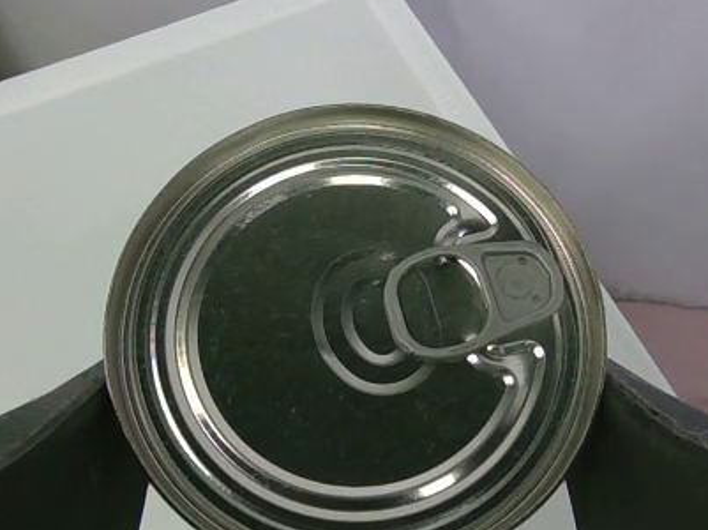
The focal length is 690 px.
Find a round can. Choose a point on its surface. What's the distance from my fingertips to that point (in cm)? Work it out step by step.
Where the fingertips would meet: at (357, 363), depth ≈ 14.9 cm
Round can: at (355, 343), depth ≈ 12.1 cm
Forward = object depth - fingertip depth = 12.1 - 14.9 = -2.8 cm
Right of the fingertips ≈ 0.0 cm
Down from the fingertips ≈ -0.7 cm
Straight-line distance = √(forward² + right² + down²) = √((-2.8)² + 0.0² + (-0.7)²) = 2.9 cm
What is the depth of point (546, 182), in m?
0.473
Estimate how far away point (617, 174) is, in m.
0.445
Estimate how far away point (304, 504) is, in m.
0.115
